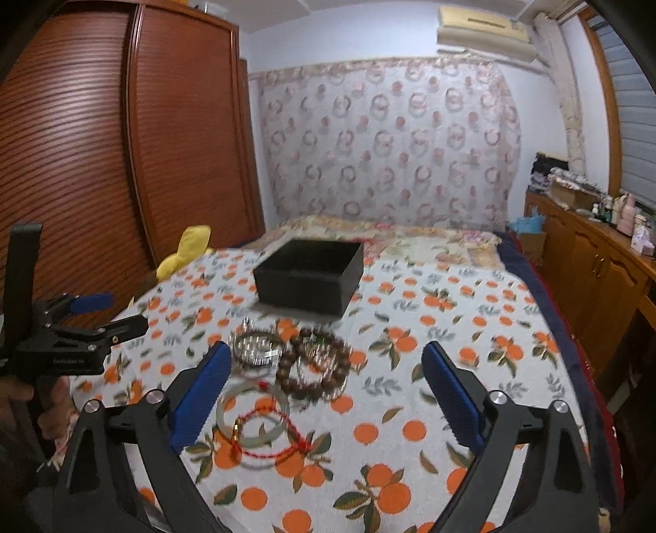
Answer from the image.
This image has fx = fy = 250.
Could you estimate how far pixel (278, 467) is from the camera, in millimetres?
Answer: 157 mm
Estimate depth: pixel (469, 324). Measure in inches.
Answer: 11 in
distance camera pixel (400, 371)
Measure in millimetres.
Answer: 240 mm
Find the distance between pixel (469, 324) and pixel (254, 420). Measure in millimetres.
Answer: 274 mm
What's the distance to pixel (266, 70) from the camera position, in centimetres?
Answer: 178 cm
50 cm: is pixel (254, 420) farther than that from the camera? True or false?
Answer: false
